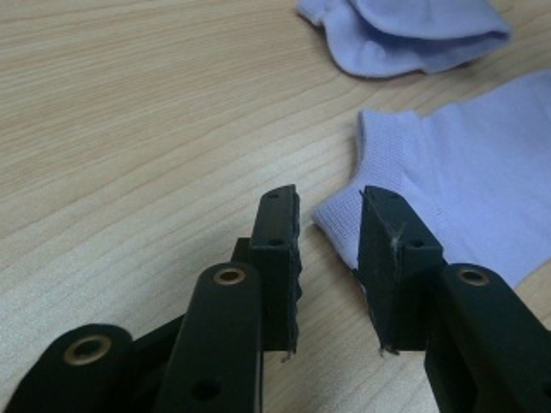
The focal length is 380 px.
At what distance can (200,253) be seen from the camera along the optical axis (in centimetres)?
12.8

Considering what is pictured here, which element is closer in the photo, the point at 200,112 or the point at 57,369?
the point at 57,369

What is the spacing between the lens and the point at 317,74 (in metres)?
0.18

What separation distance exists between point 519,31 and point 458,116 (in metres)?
0.11

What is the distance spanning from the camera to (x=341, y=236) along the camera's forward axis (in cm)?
12.7

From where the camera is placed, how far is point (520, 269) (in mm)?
140

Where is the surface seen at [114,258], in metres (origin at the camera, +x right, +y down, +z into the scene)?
(-0.052, 0.017, 0.124)

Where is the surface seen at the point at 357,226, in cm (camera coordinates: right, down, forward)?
(2.8, 0.7, 12.8)

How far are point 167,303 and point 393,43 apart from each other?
164 millimetres

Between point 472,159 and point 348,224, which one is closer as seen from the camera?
point 348,224

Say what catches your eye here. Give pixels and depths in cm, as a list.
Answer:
- flat sock (505,172): 16.2 cm

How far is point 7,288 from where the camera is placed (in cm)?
11.5

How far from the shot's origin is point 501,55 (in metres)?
0.21

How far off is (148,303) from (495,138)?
16.5 centimetres

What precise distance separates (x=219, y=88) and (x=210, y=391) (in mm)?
141

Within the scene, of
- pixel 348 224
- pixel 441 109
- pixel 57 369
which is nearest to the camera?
pixel 57 369

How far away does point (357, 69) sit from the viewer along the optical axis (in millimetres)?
180

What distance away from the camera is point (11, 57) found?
0.16 m
